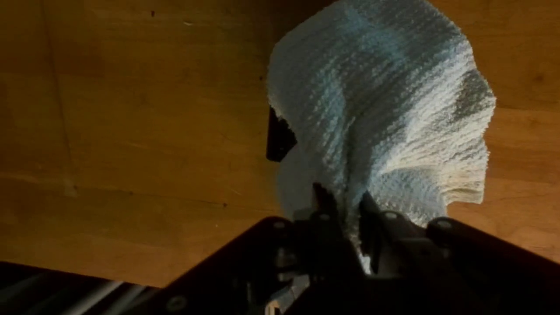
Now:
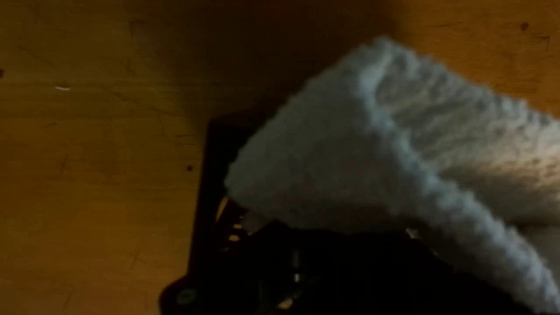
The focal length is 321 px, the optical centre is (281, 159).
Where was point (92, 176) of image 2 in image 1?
[201, 81]
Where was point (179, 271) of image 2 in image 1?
[253, 148]
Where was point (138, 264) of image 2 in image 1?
[226, 140]
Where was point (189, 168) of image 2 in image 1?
[260, 78]
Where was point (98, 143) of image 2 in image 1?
[206, 60]
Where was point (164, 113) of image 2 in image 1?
[247, 41]
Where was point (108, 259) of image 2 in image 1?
[208, 136]
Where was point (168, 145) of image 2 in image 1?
[248, 62]
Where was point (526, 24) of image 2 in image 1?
out of view
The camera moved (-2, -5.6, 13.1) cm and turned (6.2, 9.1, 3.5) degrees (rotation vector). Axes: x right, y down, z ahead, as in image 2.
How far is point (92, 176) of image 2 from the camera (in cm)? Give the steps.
In image 1: (201, 81)
Lens distortion: small
With the camera's turn undone = (201, 81) rotated by (-6.2, -9.1, -3.5) degrees = (143, 121)
Shift in y = 121 - 176 = -55 px
Pixels from centre = 121 - 159 = -38 px
Depth = (focal length × move down - pixels from centre × move ahead) / shift = (321 × (-5.6) - (-38) × 13.1) / (-55) = (-1797.6 - (-497.8)) / (-55) = -1299.8 / (-55) = 23.6 cm
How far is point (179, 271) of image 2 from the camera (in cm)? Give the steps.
In image 1: (253, 148)
Lens distortion: small
With the camera's turn undone = (253, 148) rotated by (-6.2, -9.1, -3.5) degrees = (201, 186)
Shift in y = 186 - 271 = -85 px
Pixels from centre = 186 - 159 = 27 px
Depth = (focal length × move down - pixels from centre × move ahead) / shift = (321 × (-5.6) - 27 × 13.1) / (-85) = (-1797.6 - 353.7) / (-85) = -2151.3 / (-85) = 25.3 cm
